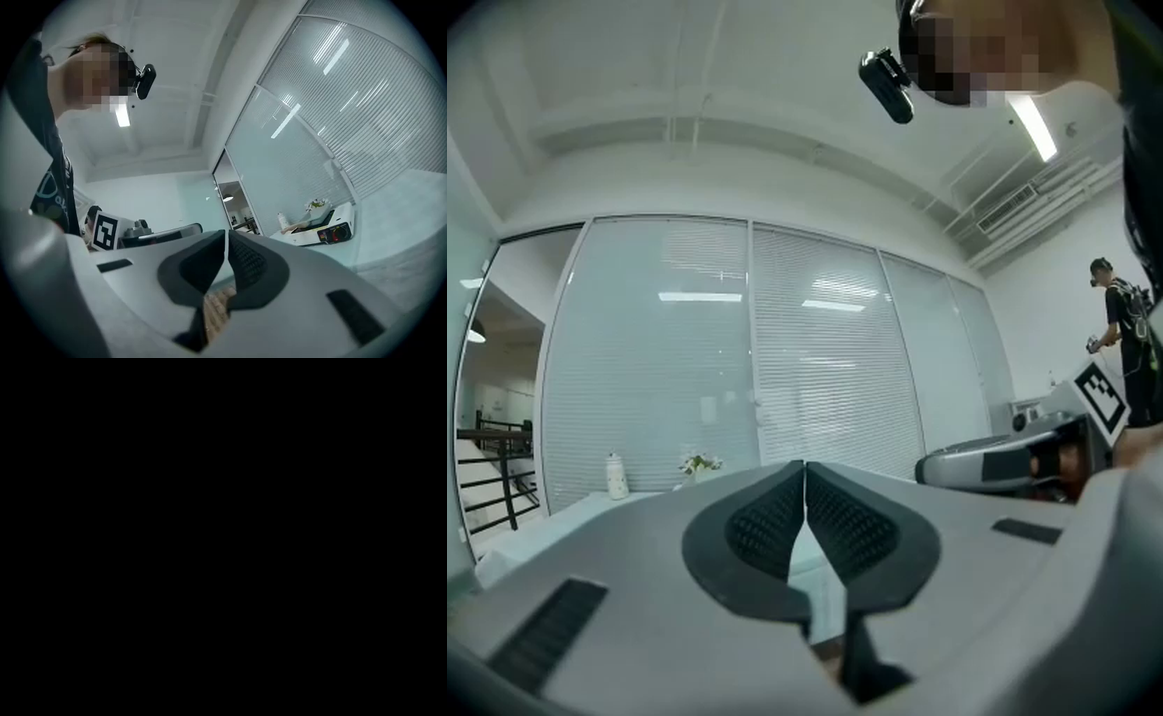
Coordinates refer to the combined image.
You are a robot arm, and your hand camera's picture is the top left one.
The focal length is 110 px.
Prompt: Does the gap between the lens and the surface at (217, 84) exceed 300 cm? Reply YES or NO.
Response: NO

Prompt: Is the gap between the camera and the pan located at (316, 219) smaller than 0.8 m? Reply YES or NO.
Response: YES

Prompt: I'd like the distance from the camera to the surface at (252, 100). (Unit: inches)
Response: 47.2 in

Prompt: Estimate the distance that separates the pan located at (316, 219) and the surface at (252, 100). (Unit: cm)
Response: 147.4 cm

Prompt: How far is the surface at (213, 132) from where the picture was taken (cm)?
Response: 226.8 cm

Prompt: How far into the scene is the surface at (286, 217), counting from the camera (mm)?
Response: 972 mm

